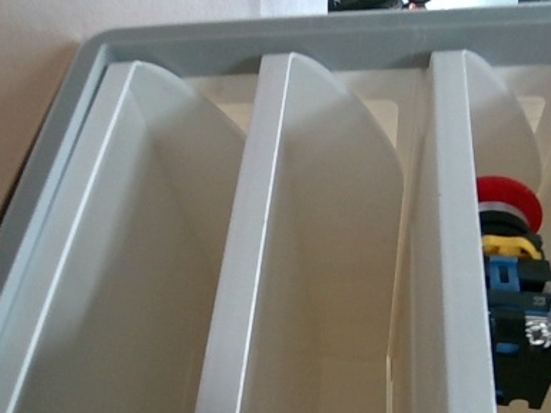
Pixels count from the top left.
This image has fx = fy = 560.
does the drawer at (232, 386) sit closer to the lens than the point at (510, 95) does Yep
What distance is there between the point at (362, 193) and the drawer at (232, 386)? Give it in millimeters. ~144 millimeters
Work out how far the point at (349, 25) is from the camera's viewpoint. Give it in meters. About 0.224 meters from the camera.
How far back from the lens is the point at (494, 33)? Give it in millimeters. The point at (494, 33) sits about 219 millimeters away.
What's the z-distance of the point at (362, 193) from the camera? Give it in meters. Estimated at 0.270 meters.
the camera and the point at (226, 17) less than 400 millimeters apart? Nope
